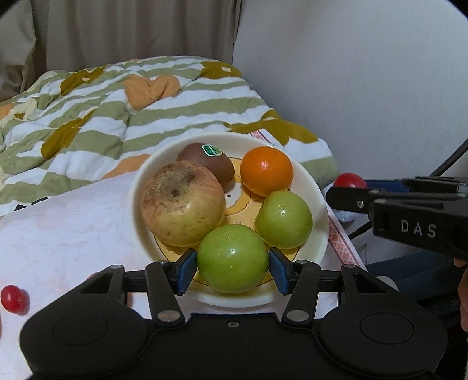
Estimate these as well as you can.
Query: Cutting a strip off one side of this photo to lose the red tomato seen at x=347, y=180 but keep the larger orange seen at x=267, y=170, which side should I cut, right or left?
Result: Right.
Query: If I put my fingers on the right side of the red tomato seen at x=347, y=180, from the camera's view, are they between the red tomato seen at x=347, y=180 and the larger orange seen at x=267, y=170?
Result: No.
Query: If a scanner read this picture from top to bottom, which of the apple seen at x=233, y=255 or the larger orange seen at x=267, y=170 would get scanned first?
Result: The larger orange.
